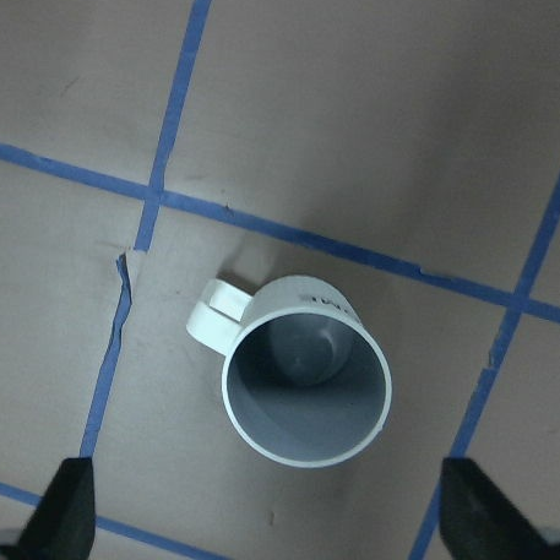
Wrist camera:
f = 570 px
Work out how far the gripper fingertips are from the cup at pixel (306, 387).
Answer:
0.217 metres.
